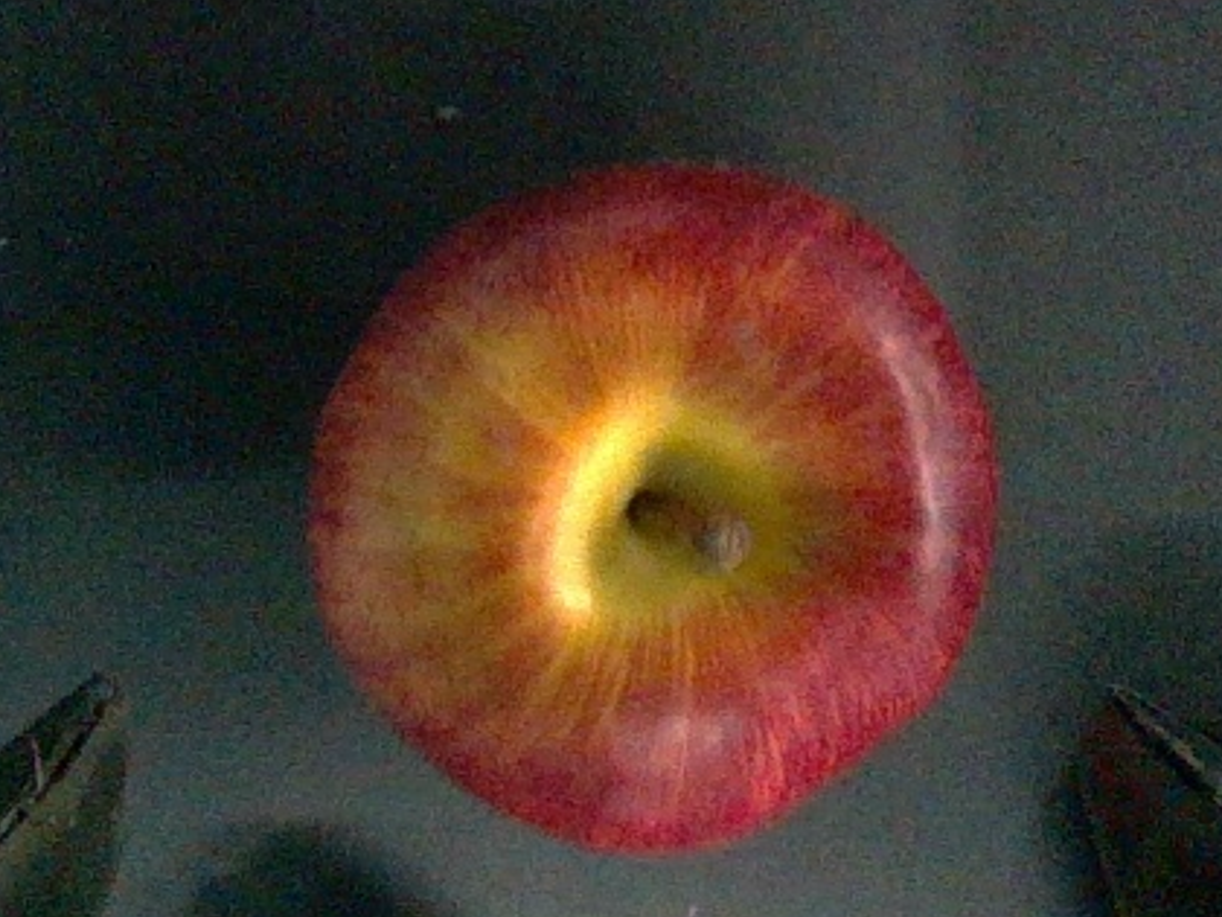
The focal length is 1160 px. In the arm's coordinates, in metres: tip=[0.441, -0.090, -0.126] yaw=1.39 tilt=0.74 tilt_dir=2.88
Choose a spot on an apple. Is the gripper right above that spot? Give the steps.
Apple: pixel (659, 505)
Where the gripper would land: (584, 724)
Offset right in the image ≈ 0.007 m
Offset up in the image ≈ 0.021 m
Image right, in the arm's axes = (cos(yaw), sin(yaw)) = (cos(1.39), sin(1.39)) = (0.180, 0.984)
Image up, in the arm's axes = (-sin(yaw), cos(yaw)) = (-0.984, 0.180)
Move = offset right * image right + offset up * image up = 0.007 * (0.180, 0.984) + 0.021 * (-0.984, 0.180) = (-0.019, 0.011) m
New position = tip + move = (0.441, -0.090) + (-0.019, 0.011) = (0.422, -0.079) m
Distance to move = sqrt((-0.019)^2 + 0.011^2) = 0.022 m
Lined up (within 0.02 m)? 0.022 >= 0.02, so no
